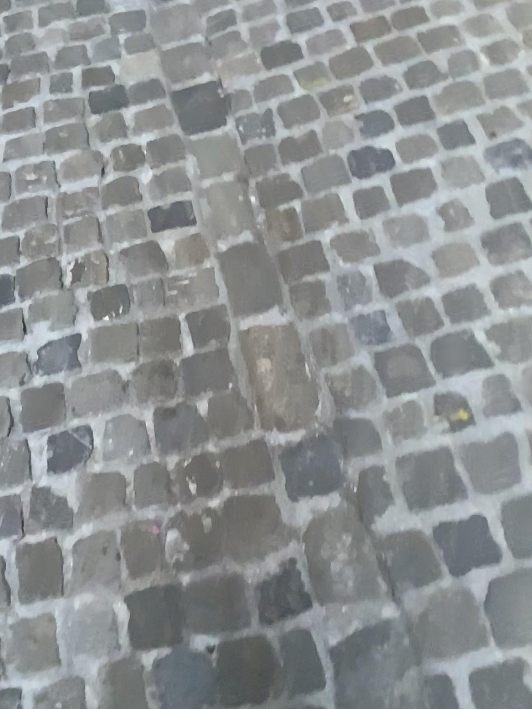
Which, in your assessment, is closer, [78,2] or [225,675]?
[225,675]

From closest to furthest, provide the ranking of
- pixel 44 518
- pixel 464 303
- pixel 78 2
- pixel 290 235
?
1. pixel 44 518
2. pixel 464 303
3. pixel 290 235
4. pixel 78 2

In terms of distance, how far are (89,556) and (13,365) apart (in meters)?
0.43

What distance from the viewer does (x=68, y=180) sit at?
168 centimetres

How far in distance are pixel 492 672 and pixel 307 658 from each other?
0.88 ft

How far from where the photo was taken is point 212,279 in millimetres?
1488

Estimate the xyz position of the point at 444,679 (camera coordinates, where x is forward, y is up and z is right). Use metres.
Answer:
(1.06, -0.48, 0.26)

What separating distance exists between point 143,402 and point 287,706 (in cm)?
58

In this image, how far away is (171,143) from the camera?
172cm

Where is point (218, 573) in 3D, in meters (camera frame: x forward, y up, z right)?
(1.18, -0.36, -0.08)

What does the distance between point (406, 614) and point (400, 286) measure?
61cm

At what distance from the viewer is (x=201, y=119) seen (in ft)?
5.73

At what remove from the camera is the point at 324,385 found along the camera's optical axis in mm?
1334

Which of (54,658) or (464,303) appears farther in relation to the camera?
(464,303)

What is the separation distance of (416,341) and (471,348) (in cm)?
10

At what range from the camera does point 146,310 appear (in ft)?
4.79

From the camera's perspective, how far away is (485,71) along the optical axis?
5.48ft

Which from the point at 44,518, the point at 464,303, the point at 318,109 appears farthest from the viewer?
the point at 318,109

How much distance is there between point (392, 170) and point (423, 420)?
59cm

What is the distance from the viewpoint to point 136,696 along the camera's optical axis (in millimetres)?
1087

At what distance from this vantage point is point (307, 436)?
1292 mm

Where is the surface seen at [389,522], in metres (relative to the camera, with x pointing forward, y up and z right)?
(1.19, -0.27, 0.20)
